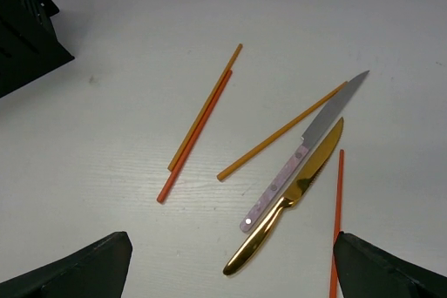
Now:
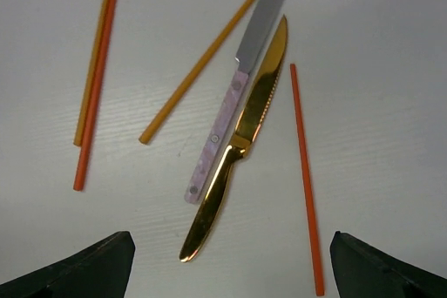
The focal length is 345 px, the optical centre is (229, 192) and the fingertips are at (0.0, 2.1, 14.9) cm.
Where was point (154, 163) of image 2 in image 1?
[222, 196]
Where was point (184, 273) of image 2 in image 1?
[223, 286]
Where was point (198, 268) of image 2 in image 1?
[235, 285]
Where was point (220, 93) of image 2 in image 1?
[285, 158]
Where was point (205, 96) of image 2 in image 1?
[273, 158]
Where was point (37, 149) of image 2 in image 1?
[138, 166]
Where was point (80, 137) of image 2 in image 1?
[173, 165]
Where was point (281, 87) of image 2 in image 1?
[330, 165]
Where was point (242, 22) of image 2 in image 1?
[311, 115]
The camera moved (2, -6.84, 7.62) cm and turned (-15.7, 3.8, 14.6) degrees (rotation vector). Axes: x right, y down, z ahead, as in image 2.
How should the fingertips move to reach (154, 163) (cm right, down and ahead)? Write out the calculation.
Match in image 1: (222, 196)
Lens distortion: small
Corrected for the turn = (222, 196) rotated by (15.7, -3.8, -14.6) degrees = (187, 105)
Shift in y = 105 - 163 = -58 px
Pixels from centre = 105 - 192 = -87 px
Depth = (focal length * move down - pixels from centre * move ahead) / shift = (345 * (-6.84) - (-87) * 7.62) / (-58) = (-2359.8 - (-662.94)) / (-58) = -1696.86 / (-58) = 29.3 cm
Right of the camera = (x - centre x) * depth / focal length = (154 - 229) * 29.3 / 345 = -6.4 cm
Down from the camera = (y - centre y) * depth / focal length = (163 - 192) * 29.3 / 345 = -2.5 cm
Offset = (right, down, depth) - fingertips = (-6.4, -2.5, 29.3) - (0.0, 2.1, 14.9) = (-6.4, -4.6, 14.4) cm
Between the fingers? no
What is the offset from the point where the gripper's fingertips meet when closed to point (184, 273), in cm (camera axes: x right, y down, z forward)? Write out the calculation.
Match in image 1: (223, 286)
Lens distortion: small
Corrected for the turn = (223, 286) rotated by (15.7, -3.8, -14.6) degrees = (212, 192)
Shift in y = 192 - 273 = -81 px
Pixels from centre = 192 - 192 = 0 px
Depth = (focal length * move down - pixels from centre * move ahead) / shift = (345 * (-6.84) - 0 * 7.62) / (-81) = (-2359.8 - 0) / (-81) = -2359.8 / (-81) = 29.1 cm
Right of the camera = (x - centre x) * depth / focal length = (184 - 229) * 29.1 / 345 = -3.8 cm
Down from the camera = (y - centre y) * depth / focal length = (273 - 192) * 29.1 / 345 = 6.8 cm
Offset = (right, down, depth) - fingertips = (-3.8, 6.8, 29.1) - (0.0, 2.1, 14.9) = (-3.8, 4.7, 14.2) cm
Between the fingers? no
